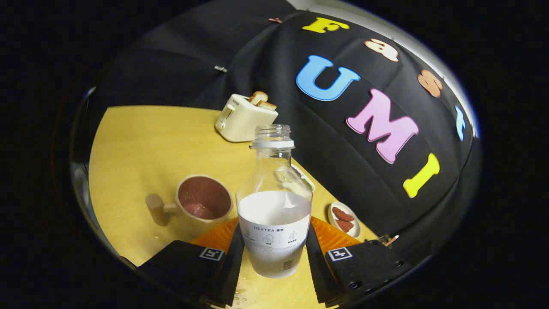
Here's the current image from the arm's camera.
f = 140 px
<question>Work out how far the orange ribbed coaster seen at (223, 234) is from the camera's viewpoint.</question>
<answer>10 centimeters</answer>
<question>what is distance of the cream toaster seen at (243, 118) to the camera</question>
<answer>44 centimeters</answer>
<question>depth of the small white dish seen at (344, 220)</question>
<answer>44 centimeters</answer>
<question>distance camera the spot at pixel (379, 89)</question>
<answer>49 centimeters</answer>
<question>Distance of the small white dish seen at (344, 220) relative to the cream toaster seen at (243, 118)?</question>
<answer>56 centimeters</answer>
